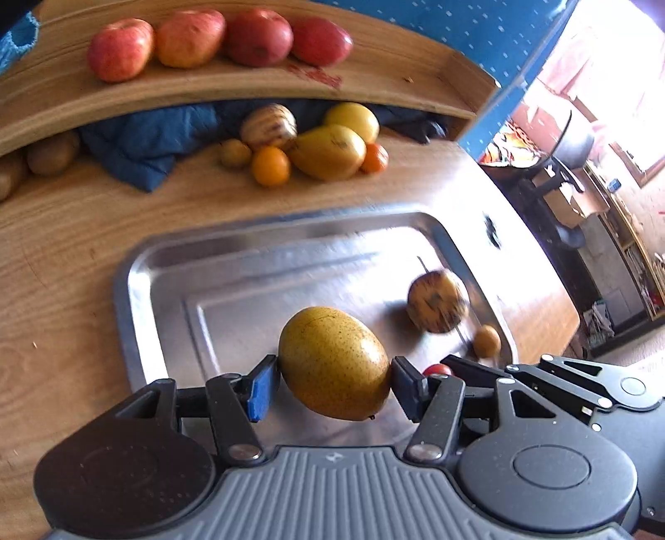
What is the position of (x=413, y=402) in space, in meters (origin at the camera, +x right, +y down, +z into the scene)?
(0.029, 0.043, 0.107)

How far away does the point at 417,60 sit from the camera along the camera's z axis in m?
0.375

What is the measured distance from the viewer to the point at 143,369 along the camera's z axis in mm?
146

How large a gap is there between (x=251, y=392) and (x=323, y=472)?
0.056 metres

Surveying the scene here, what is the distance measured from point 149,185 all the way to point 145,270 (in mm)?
85

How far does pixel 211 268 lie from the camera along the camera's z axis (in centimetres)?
20.3

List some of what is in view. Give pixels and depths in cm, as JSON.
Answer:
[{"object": "speckled yellow mango", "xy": [335, 364], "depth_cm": 12.7}]

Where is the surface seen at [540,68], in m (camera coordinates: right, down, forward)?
(0.400, -0.429, 0.383)

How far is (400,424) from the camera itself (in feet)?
0.659

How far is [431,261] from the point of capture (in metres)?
0.289

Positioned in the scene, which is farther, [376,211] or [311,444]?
[376,211]

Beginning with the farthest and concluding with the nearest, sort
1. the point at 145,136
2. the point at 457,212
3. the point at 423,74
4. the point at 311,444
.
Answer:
1. the point at 423,74
2. the point at 457,212
3. the point at 145,136
4. the point at 311,444

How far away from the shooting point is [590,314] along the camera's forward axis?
173.9 centimetres

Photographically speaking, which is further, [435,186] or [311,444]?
[435,186]

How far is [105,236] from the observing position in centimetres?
18.3

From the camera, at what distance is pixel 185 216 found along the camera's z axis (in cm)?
21.6

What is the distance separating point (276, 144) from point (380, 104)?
17.7 centimetres

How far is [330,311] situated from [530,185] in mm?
1648
